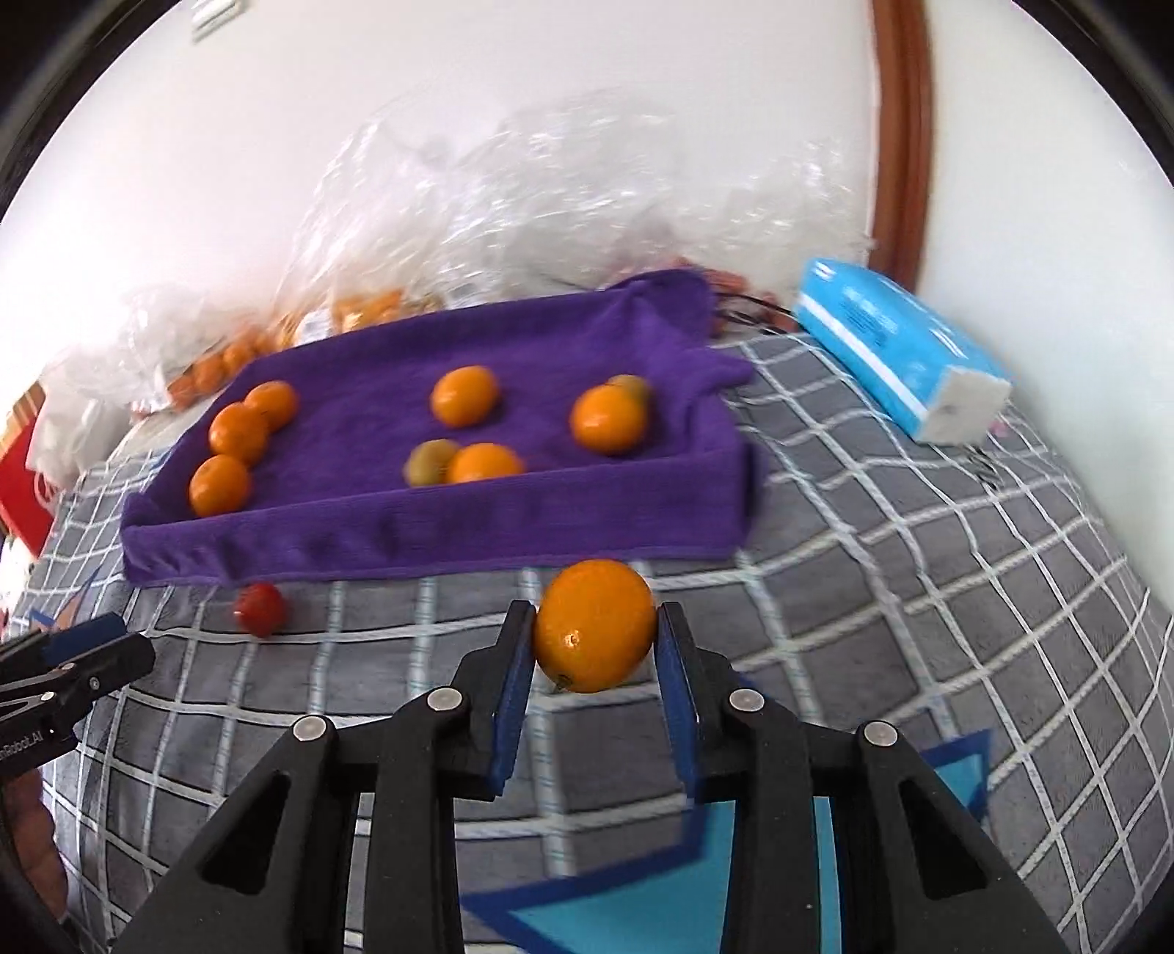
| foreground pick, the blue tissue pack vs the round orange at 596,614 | round orange |
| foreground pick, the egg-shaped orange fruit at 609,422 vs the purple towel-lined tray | purple towel-lined tray |
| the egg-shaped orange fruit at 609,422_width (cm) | 3.6 |
